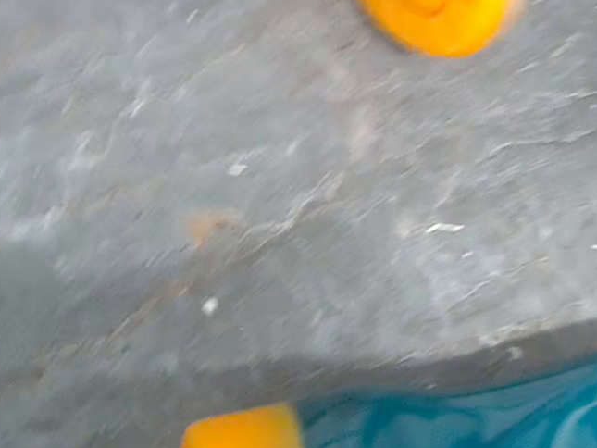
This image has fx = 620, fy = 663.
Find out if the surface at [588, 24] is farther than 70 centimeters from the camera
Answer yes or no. no
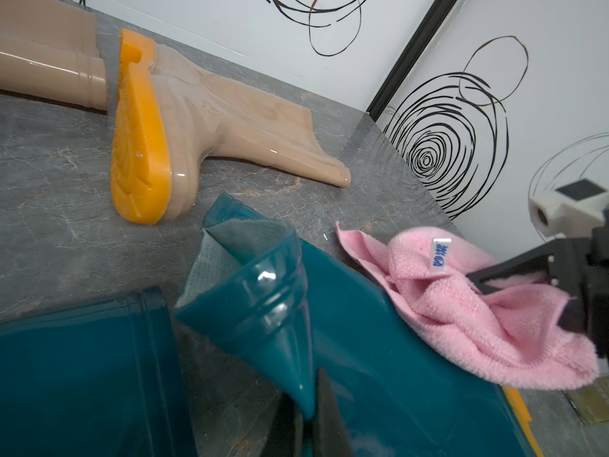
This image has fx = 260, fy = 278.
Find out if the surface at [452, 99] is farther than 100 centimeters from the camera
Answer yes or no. no
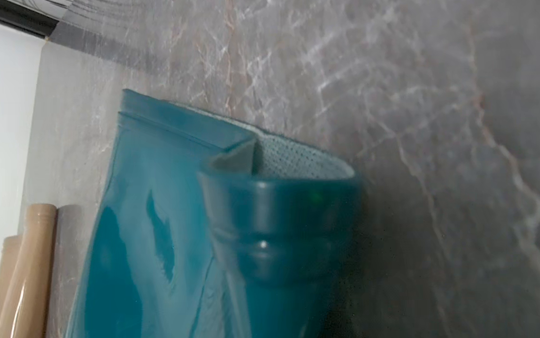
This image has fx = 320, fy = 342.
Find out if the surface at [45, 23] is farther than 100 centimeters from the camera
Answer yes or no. no
